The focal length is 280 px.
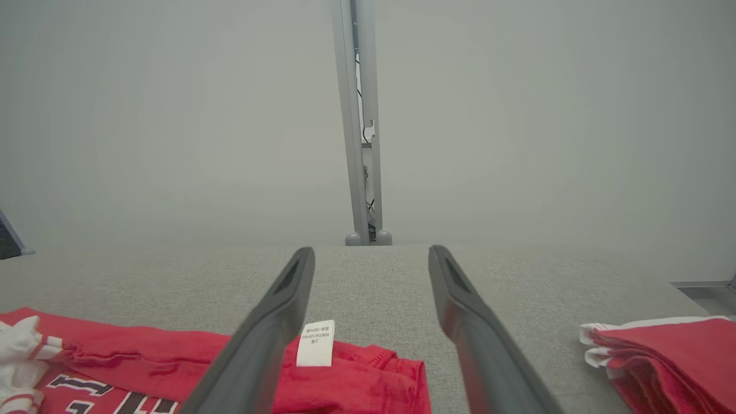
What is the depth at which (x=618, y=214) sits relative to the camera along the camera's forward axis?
0.632 metres

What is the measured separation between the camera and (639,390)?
0.587ft

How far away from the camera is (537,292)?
292 mm

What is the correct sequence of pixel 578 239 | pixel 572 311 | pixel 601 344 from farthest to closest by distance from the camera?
pixel 578 239, pixel 572 311, pixel 601 344

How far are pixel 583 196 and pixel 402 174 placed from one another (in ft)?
1.333

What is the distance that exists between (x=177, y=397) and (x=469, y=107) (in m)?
0.623

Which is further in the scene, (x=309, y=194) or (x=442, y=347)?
(x=309, y=194)

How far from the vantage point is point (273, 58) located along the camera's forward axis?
0.561 metres

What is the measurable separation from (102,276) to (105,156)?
0.462 m

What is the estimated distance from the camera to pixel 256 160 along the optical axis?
2.117 ft

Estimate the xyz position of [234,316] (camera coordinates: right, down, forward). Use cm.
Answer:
(-13.2, 8.6, 27.6)

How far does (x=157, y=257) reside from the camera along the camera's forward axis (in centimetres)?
41.4

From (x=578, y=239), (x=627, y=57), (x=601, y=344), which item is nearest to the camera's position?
(x=601, y=344)

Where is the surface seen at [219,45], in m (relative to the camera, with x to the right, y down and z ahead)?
(-0.297, -0.367, 0.555)

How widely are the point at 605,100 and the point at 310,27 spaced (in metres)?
0.589

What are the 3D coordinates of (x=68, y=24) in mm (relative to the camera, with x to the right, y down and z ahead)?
(-624, -424, 544)

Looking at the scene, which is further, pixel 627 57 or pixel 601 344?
pixel 627 57

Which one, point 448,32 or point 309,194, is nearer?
point 448,32

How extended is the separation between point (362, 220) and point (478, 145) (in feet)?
1.014

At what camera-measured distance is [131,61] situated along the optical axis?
1.881 feet

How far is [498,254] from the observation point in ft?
1.204

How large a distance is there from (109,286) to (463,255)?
0.450 m

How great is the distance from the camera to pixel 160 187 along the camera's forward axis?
2.245 feet
